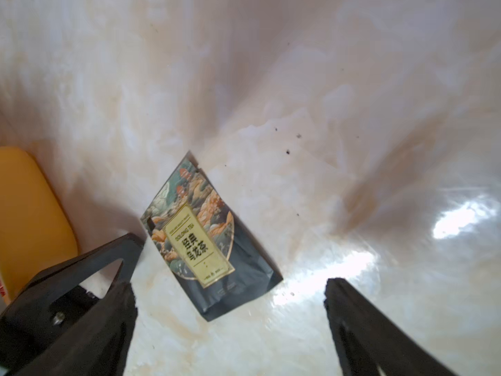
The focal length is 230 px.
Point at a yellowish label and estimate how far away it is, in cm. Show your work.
Location: (204, 260)
Opposite edges: (173, 216), (218, 279)
Apparent span = sqrt((218 - 173)**2 + (279 - 216)**2) = 77 px
Actual span ~ 5.2 cm
Depth = focal length * actual span / apparent span = 230 * 5.2 / 77 = 15.5 cm
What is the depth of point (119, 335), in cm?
9.0
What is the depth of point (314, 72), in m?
0.100
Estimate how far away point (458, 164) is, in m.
0.084
